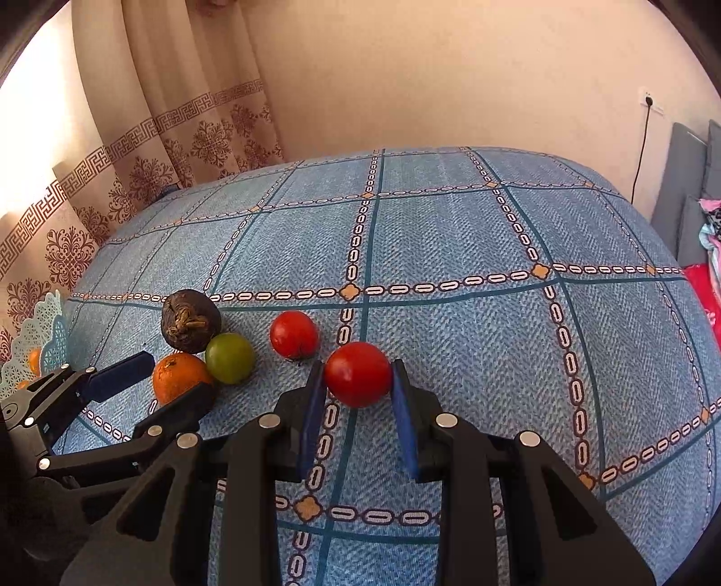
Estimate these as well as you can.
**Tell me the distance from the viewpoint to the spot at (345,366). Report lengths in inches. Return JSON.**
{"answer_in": 4.3}

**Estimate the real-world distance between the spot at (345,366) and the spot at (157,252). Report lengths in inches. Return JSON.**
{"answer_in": 11.5}

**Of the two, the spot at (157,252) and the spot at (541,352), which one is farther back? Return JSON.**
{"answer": "spot at (157,252)"}

